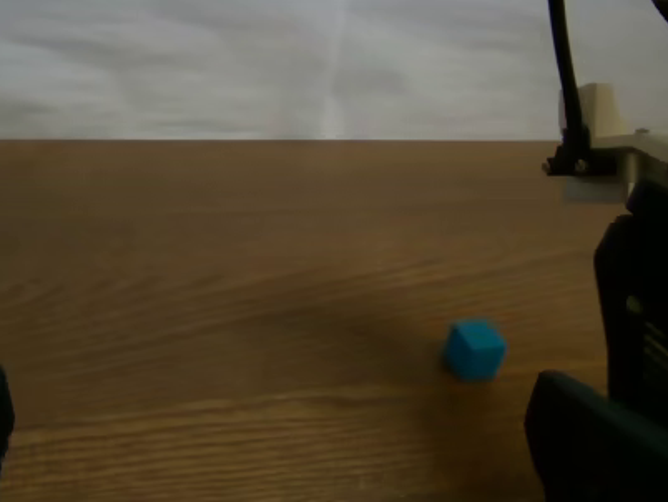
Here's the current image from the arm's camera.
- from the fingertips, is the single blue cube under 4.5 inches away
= no
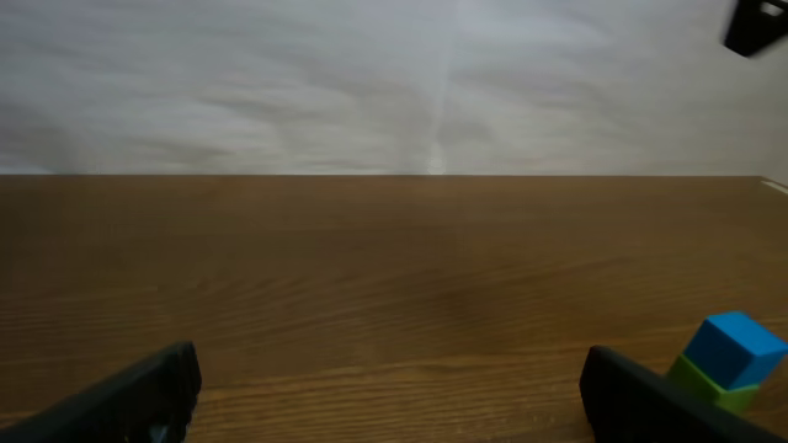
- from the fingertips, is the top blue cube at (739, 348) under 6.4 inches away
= no
